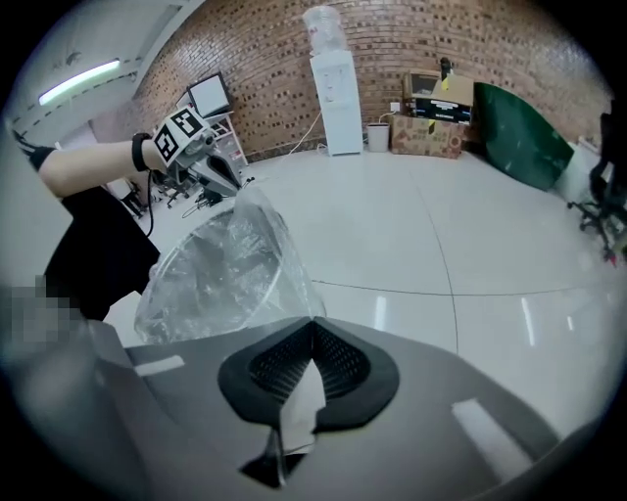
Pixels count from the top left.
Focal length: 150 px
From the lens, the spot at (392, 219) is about 56.1cm away.
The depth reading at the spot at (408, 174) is 78.1cm.
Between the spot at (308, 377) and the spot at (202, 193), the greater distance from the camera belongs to the spot at (202, 193).
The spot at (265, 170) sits 139.1cm from the camera.
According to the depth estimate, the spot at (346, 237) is 55.1cm from the camera.
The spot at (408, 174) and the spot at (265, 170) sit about 129.5cm from each other.
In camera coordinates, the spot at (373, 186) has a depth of 75.1cm.
